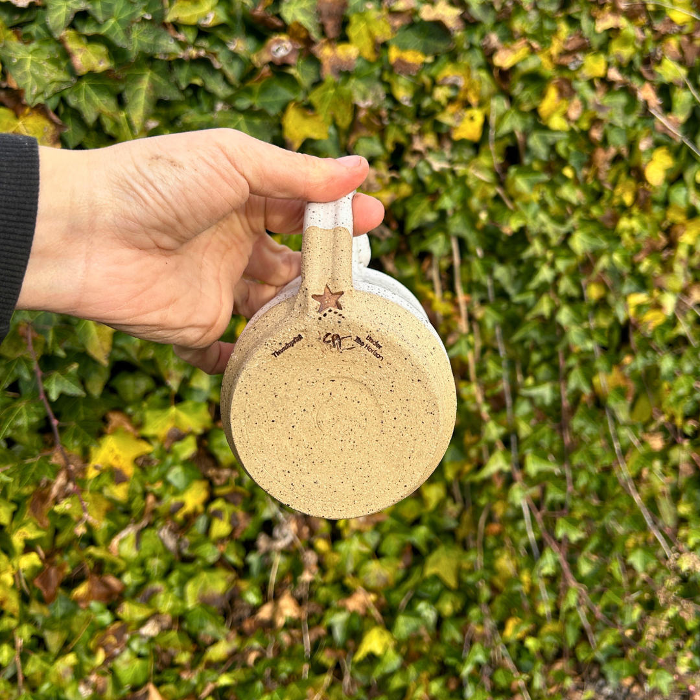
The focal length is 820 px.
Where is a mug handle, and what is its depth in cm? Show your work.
Position in the image: (326, 254)
Opposite edges: (315, 314), (336, 199)
Apparent size = sqrt((336 - 315)**2 + (314 - 199)**2) = 117 px
Actual size ~ 4.3 cm
Distance from the camera = focal length * actual size / apparent size = 820 * 4.3 / 117 = 30.1 cm
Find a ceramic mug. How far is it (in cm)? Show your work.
Position in the image: (339, 382)
Opposite edges: (339, 199), (339, 516)
Apparent size = 516 - 199 = 317 px
Actual size ~ 12.1 cm
Distance from the camera = focal length * actual size / apparent size = 820 * 12.1 / 317 = 31.3 cm
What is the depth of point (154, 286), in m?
0.363
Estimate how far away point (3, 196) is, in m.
0.321
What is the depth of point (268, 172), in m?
0.334
